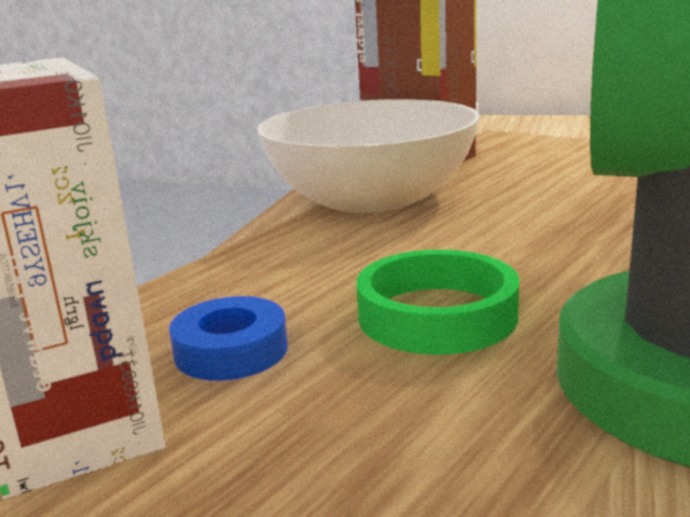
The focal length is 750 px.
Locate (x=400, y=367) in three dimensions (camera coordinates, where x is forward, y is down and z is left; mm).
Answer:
(386, 56, -29)

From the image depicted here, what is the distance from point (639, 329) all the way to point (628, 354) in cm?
2.0

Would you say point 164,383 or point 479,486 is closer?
point 479,486

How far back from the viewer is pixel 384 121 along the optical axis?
71.9cm

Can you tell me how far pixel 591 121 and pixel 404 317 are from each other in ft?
0.497

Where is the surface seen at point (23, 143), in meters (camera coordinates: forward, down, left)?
(0.266, -0.041, 0.116)

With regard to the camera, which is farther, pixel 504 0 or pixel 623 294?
pixel 504 0

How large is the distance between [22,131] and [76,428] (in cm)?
12.5

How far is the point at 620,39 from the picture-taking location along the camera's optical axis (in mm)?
266

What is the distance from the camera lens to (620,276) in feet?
1.284

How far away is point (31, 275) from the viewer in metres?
0.282

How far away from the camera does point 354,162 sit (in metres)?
0.557

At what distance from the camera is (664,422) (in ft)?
0.973

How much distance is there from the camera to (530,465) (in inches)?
12.11

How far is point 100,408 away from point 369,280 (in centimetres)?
17.6

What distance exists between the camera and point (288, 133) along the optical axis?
2.253ft
